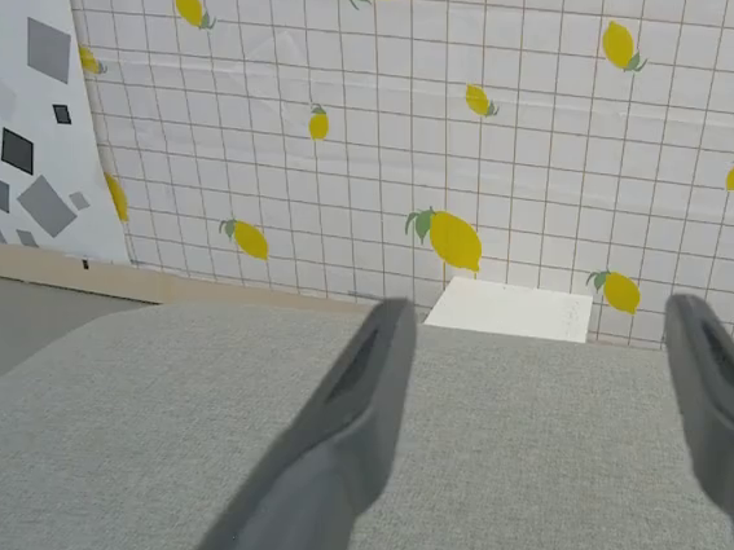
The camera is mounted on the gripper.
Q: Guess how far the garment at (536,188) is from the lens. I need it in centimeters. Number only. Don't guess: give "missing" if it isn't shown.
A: missing
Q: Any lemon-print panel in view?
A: Yes.
